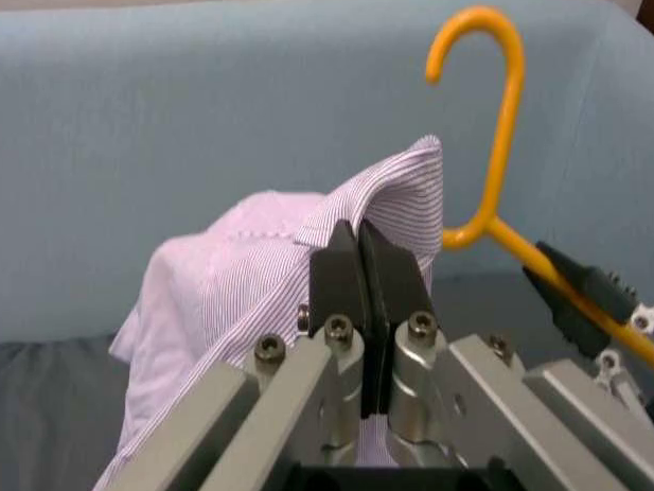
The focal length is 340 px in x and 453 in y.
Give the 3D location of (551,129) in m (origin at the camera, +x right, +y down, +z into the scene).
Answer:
(0.403, -0.155, 0.618)

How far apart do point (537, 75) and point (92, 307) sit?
812 millimetres

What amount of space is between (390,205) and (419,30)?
459 millimetres

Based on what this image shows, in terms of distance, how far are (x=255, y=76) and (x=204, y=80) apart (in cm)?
7.4

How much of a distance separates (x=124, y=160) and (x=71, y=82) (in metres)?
0.099

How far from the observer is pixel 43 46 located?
449 mm

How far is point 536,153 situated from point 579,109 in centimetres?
8.0

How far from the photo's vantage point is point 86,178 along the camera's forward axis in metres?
0.508

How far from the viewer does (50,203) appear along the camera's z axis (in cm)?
50.9

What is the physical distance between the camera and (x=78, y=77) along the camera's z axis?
46.5cm

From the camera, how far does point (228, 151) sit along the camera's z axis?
533mm

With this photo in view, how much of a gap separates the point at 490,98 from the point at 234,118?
0.421 metres

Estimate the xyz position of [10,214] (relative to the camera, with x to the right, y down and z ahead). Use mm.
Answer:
(-475, -34, 503)

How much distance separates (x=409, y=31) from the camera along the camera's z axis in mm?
522

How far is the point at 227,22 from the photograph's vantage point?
47.9 cm

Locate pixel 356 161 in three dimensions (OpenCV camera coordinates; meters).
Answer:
(0.050, -0.106, 0.581)

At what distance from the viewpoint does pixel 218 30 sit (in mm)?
476

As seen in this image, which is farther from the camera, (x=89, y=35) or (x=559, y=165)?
(x=559, y=165)

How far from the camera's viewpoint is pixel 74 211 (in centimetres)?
51.9
